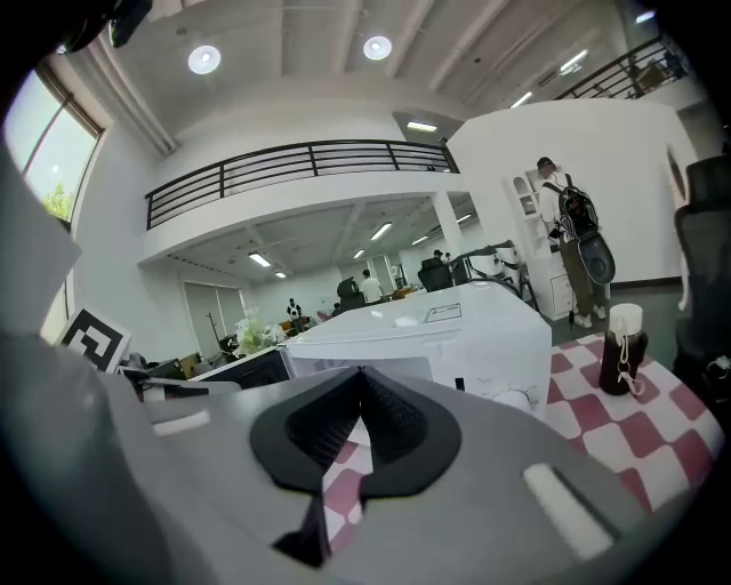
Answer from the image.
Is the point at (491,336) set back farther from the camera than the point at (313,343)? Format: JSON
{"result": false}
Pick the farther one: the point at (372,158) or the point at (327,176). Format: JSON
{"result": "point at (372,158)"}
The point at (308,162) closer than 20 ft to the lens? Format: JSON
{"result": true}
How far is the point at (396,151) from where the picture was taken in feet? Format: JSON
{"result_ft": 8.7}
